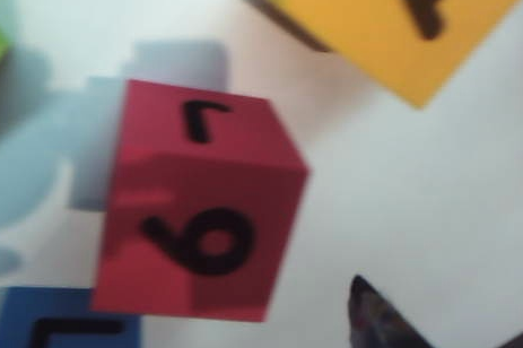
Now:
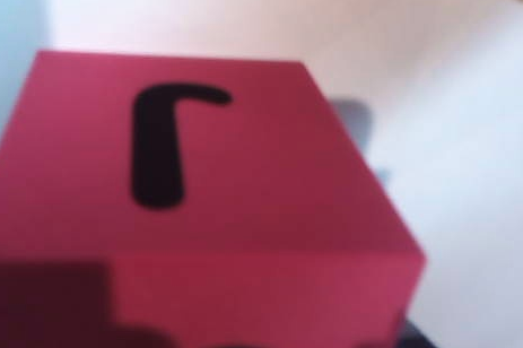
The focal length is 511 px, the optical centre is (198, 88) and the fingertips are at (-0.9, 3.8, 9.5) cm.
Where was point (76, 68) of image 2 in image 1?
[148, 86]
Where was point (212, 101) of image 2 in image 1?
[221, 109]
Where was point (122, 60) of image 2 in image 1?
[174, 88]
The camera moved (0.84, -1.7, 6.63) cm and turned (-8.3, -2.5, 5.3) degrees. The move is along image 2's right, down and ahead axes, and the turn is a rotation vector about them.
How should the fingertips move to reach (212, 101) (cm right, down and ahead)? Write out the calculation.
In image 1: (221, 109)
Lens distortion: small
Without the rotation = (221, 109) rotated by (8.3, 2.5, -5.3) degrees = (242, 32)
Disparity in y = 32 − 101 = -69 px
Pixels from centre = 32 − 88 = -56 px
Depth = (focal length × move down − pixels from centre × move ahead) ÷ disparity = (511 × (-1.7) − (-56) × 6.63) ÷ (-69) = (-868.7 − (-371.28)) ÷ (-69) = -497.42 ÷ (-69) = 7.2 cm
Right of the camera = (x − centre x) × depth ÷ focal length = (212 − 198) × 7.2 ÷ 511 = 0.2 cm
Down from the camera = (y − centre y) × depth ÷ focal length = (101 − 88) × 7.2 ÷ 511 = 0.2 cm
Offset = (right, down, depth) − fingertips = (0.2, 0.2, 7.2) − (-0.9, 3.8, 9.5) = (1.1, -3.6, -2.3) cm
Would the fingertips close on that exact spot? no
